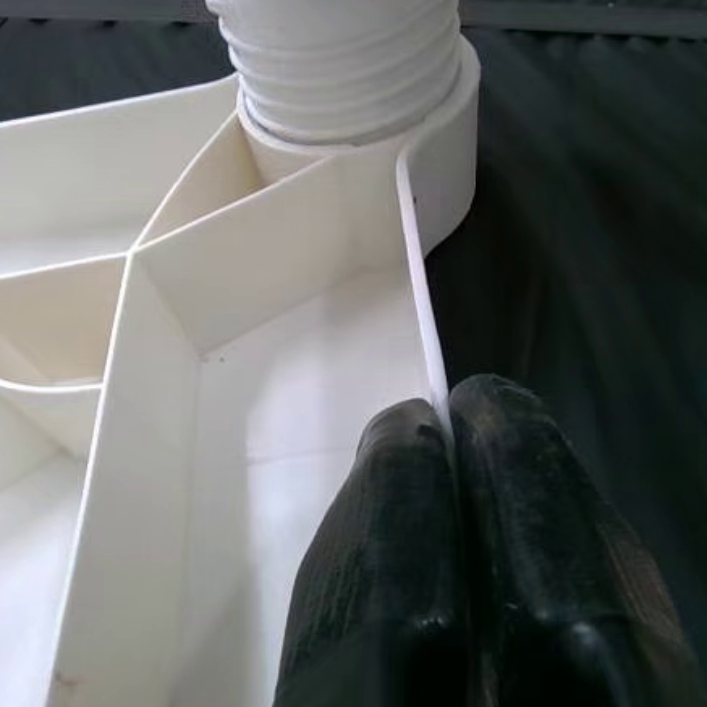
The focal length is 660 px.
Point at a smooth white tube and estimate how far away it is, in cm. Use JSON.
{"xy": [317, 83], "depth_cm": 14.1}
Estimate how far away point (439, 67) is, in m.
0.156
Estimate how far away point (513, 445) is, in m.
0.069
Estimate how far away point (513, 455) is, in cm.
6.7
